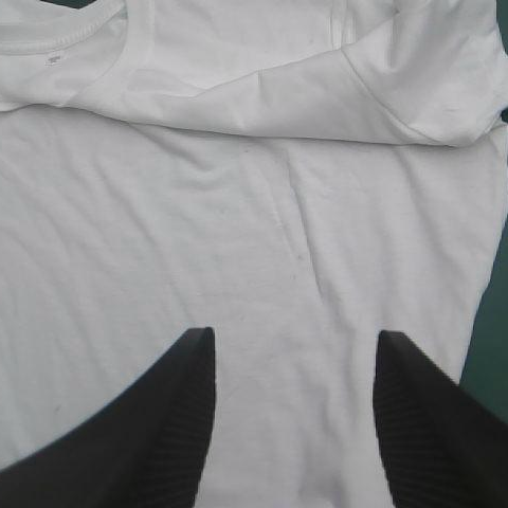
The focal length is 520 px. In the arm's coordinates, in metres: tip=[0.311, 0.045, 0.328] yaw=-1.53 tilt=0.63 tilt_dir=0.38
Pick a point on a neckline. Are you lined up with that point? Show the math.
Neckline: pixel (79, 42)
Going straight down, the gripper lands at: (373, 356)
Gap right in the picture ≈ -0.250 m
Gap up in the picture ≈ 0.263 m
Picture right, in the arm's axes = (cos(yaw), sin(yaw)) = (cos(-1.53), sin(-1.53)) = (0.041, -0.999)
Picture up, in the arm's axes = (-sin(yaw), cos(yaw)) = (0.999, 0.041)
Move = gap right × picture right + gap up × picture up = -0.250 × (0.041, -0.999) + 0.263 × (0.999, 0.041) = (0.252, 0.261) m
Goal = tip + move = (0.311, 0.045) + (0.252, 0.261) = (0.563, 0.306) m
Distance to move = √(0.252² + 0.261²) = 0.363 m
Lined up (within 0.02 m)? 0.363 ≥ 0.02, so no
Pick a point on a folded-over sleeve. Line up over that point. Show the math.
Folded-over sleeve: pixel (438, 95)
Going straight down, the gripper lands at: (373, 356)
Gap right in the picture ≈ 0.050 m
Gap up in the picture ≈ 0.182 m
Picture right, in the arm's axes = (cos(yaw), sin(yaw)) = (cos(-1.53), sin(-1.53)) = (0.041, -0.999)
Picture up, in the arm's axes = (-sin(yaw), cos(yaw)) = (0.999, 0.041)
Move = gap right × picture right + gap up × picture up = 0.050 × (0.041, -0.999) + 0.182 × (0.999, 0.041) = (0.184, -0.042) m
Goal = tip + move = (0.311, 0.045) + (0.184, -0.042) = (0.495, 0.003) m
Distance to move = √(0.184² + (-0.042)²) = 0.189 m
Lined up before moving (within 0.02 m)? 0.189 ≥ 0.02, so no
